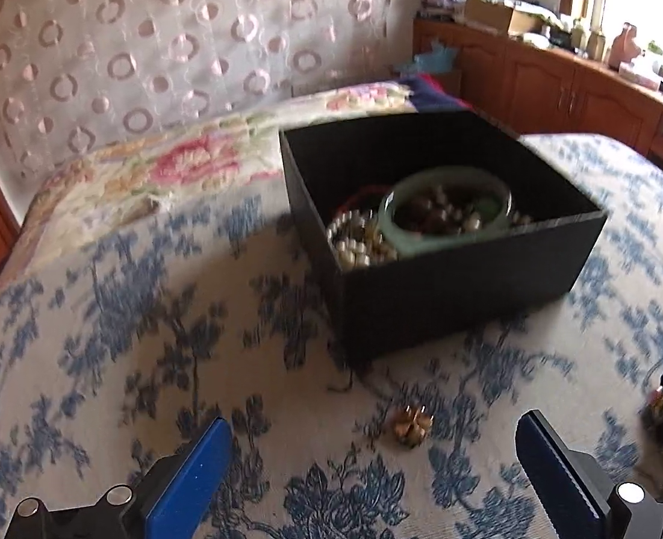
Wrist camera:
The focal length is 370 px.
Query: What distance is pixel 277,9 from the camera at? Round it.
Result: Approximately 61 inches.
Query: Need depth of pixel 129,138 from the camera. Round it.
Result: 66 inches, roughly.
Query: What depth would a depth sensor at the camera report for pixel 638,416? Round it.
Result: Somewhere near 5 inches.
